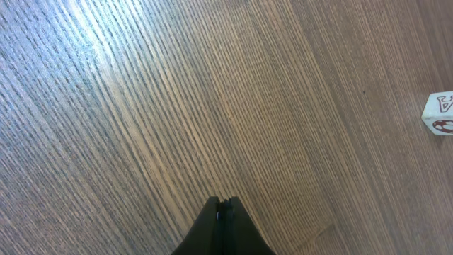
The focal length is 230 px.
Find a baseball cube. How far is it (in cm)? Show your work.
Position in the image: (437, 112)
Opposite edges: (437, 93), (437, 134)
Span in pixels = 134 - 93 = 41 px
True span: about 3.9 cm
Depth = focal length * true span / span in pixels = 230 * 3.9 / 41 = 21.9 cm
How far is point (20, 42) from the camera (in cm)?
10.0
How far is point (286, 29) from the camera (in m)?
0.16
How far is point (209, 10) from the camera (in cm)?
13.6
